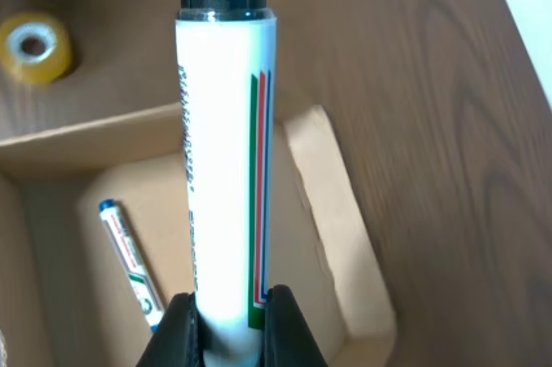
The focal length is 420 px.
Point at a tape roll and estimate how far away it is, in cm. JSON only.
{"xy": [31, 44], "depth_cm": 34.3}
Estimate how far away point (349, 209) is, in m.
0.36
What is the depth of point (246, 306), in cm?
7.9
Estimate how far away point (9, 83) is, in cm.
34.8
